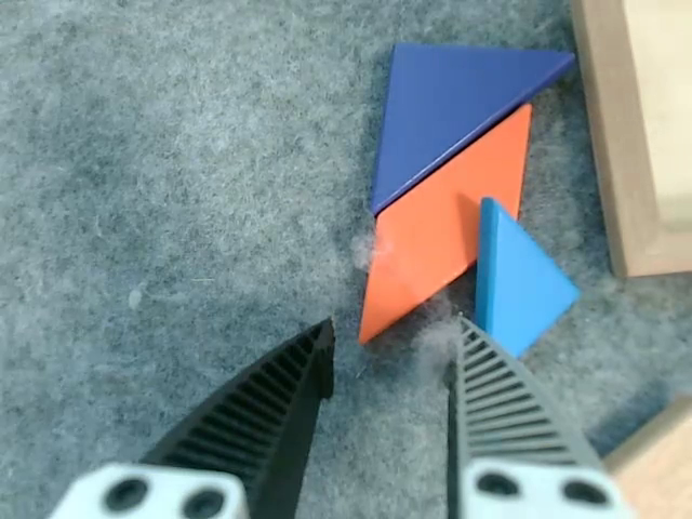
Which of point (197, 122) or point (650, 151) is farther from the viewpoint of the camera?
point (197, 122)

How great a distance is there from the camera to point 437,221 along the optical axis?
4.92 inches

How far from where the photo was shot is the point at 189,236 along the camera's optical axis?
0.484 ft

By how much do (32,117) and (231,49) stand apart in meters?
0.071

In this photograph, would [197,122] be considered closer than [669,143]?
No

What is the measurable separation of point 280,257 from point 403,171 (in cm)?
4.3

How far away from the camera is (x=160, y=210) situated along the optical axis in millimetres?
150

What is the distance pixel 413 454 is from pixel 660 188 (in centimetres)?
9.3

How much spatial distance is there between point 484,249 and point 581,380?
43 millimetres

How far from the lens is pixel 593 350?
0.124 metres

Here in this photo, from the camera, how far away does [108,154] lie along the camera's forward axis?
155 mm

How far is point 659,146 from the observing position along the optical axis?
4.88 inches

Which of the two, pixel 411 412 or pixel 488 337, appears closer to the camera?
pixel 488 337

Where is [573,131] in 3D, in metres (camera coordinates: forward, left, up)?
(0.131, -0.061, 0.034)

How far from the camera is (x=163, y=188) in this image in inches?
5.92

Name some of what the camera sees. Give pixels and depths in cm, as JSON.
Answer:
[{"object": "dark blue triangle", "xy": [454, 102], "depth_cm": 12.7}, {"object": "light blue triangle", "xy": [518, 285], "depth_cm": 11.5}, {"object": "tray", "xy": [633, 129], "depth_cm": 11.9}]

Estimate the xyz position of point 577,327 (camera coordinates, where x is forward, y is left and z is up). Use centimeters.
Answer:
(12.6, -6.0, -1.7)

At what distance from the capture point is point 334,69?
5.67 inches
